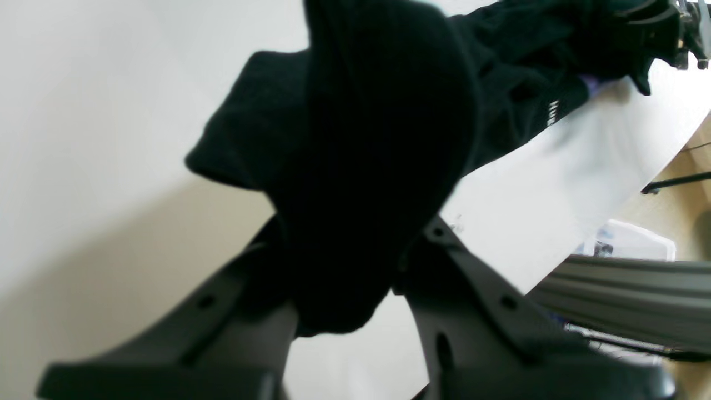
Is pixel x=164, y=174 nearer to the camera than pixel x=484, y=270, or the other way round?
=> pixel x=484, y=270
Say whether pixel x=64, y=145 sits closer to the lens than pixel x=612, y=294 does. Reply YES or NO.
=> YES
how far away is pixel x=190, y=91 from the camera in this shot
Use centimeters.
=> 26.2
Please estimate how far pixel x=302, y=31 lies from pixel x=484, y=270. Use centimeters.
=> 28.7
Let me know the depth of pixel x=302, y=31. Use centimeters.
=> 28.3
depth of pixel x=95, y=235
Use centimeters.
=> 24.0
